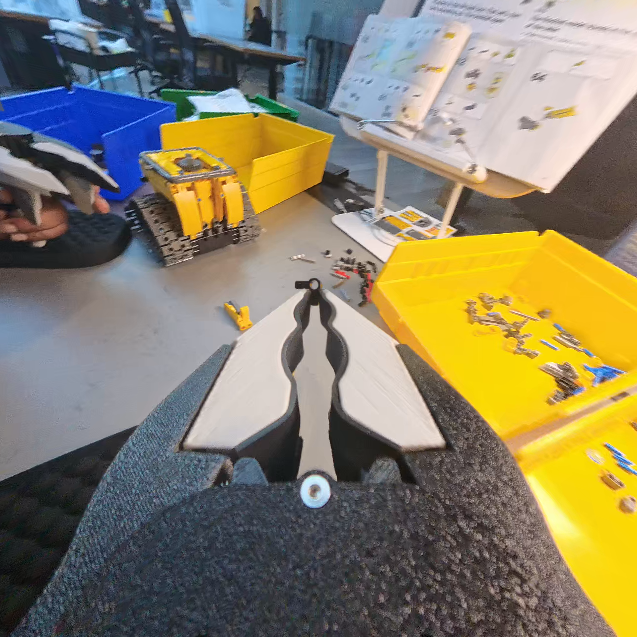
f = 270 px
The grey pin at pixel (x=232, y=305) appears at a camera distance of 13 inches.
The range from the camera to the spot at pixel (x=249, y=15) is 179 inches.
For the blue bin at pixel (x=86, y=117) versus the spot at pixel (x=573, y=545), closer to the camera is the spot at pixel (x=573, y=545).
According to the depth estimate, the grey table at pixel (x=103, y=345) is 11 inches from the camera.
